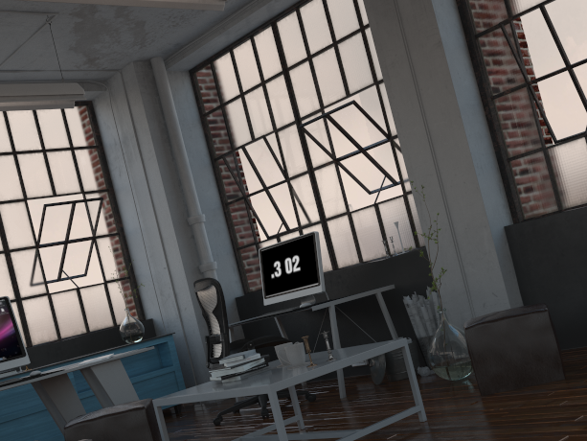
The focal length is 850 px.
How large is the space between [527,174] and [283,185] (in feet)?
7.98

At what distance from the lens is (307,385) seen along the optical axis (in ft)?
23.9

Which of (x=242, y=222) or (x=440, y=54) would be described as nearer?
(x=440, y=54)

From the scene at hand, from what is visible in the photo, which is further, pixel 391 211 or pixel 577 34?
pixel 391 211

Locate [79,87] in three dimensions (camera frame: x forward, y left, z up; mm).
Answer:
(6267, 1574, 975)

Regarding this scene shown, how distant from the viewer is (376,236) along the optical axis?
700cm

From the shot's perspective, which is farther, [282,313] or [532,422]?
[282,313]

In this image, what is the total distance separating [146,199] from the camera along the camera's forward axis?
26.6 feet

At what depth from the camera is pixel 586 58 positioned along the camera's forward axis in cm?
559

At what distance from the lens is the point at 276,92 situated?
7.63 m

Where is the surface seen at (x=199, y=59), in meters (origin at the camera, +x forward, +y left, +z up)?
(8.16, 0.90, 1.52)

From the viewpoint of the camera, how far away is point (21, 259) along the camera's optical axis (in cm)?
767

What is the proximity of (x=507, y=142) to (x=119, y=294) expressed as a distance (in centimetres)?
410

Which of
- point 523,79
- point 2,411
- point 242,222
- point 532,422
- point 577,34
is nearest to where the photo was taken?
point 532,422

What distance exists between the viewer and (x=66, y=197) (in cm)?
3771

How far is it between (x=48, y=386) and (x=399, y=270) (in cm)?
280

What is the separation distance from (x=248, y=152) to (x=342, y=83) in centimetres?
119

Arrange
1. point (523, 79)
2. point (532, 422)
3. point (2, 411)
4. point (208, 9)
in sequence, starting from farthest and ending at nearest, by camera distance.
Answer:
point (2, 411), point (523, 79), point (208, 9), point (532, 422)

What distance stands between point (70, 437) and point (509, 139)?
3583 mm

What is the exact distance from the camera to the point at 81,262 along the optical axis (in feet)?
27.2

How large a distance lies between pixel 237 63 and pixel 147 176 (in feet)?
4.42

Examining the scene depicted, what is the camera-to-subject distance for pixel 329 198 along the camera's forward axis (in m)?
7.33

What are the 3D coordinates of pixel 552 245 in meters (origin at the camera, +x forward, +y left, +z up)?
(5.74, -1.72, -0.17)
